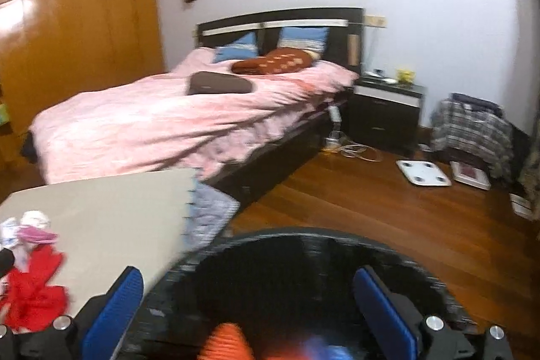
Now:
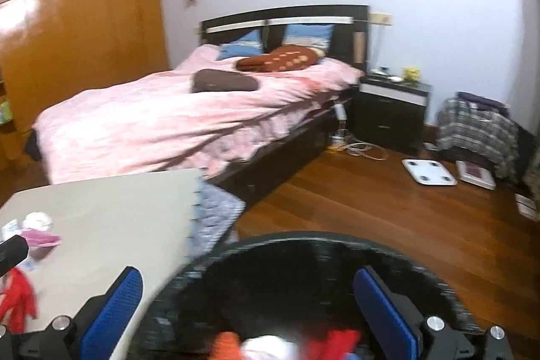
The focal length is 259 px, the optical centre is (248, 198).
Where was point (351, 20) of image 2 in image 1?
[346, 22]
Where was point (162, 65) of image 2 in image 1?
[158, 68]
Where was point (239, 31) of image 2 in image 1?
[234, 33]
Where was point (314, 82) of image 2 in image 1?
[308, 84]
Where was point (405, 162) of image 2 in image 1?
[399, 163]
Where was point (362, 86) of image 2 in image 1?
[356, 88]
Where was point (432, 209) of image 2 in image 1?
[426, 209]
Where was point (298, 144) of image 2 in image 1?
[292, 146]
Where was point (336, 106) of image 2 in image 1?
[331, 108]
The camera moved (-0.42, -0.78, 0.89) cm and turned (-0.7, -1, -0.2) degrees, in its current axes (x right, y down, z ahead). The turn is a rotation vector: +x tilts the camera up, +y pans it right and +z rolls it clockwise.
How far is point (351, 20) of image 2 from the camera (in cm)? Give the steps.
Match in image 1: (346, 22)
Lens distortion: too large to triangulate
Estimated depth ≈ 150.7 cm
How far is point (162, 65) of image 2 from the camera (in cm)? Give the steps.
Match in image 1: (158, 68)
Lens distortion: too large to triangulate
Estimated depth ≈ 315.9 cm
